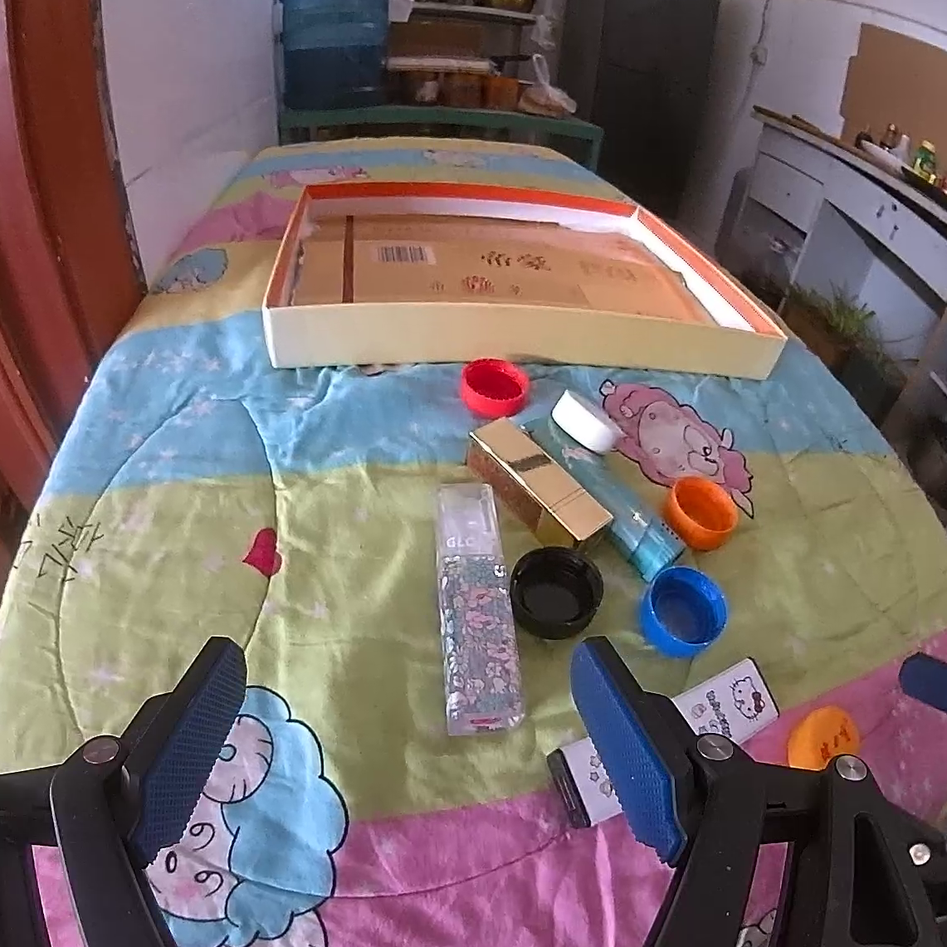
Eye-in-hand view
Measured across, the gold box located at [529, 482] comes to 0.024 m.
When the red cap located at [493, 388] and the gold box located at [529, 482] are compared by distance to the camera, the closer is the gold box.
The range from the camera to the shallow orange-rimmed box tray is 0.295 m.
